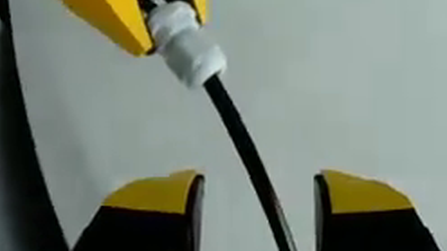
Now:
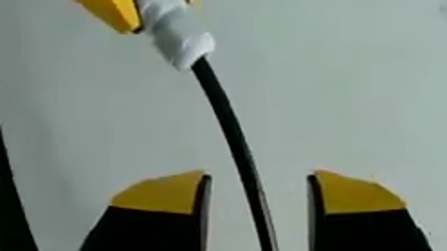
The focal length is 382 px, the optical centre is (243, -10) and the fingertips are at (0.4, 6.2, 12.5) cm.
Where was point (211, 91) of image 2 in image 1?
[222, 106]
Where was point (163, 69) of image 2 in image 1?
[178, 84]
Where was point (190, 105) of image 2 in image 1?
[208, 112]
